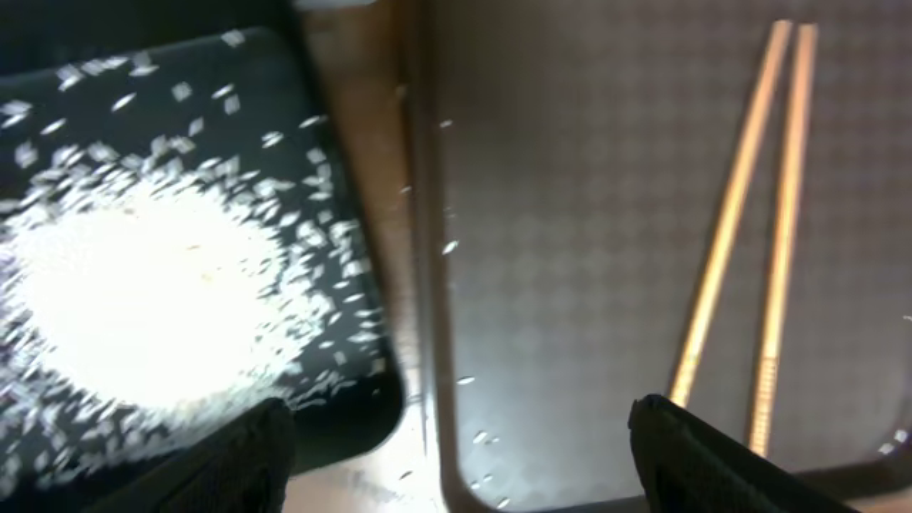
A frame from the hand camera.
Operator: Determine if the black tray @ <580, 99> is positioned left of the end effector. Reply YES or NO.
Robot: NO
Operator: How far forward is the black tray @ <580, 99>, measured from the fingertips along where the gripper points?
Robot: Roughly 15.6 cm.
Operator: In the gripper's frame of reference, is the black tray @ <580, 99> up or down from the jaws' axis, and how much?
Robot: 4.4 cm up.
